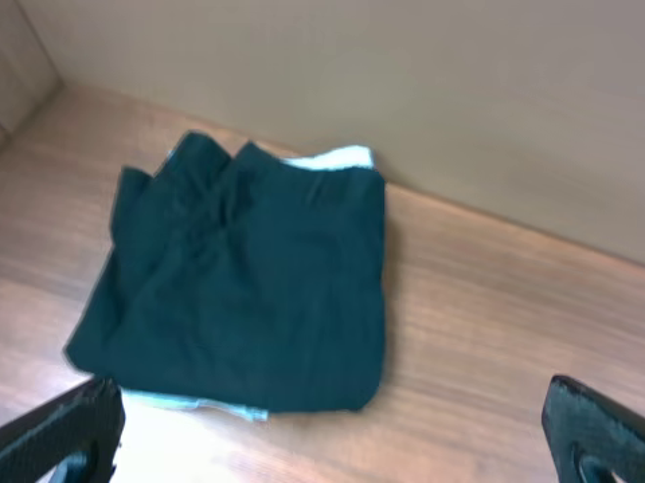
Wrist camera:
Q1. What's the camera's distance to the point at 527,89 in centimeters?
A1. about 37.3 cm

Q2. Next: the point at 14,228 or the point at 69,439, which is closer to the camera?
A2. the point at 69,439

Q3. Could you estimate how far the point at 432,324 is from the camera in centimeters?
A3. about 47.5 cm

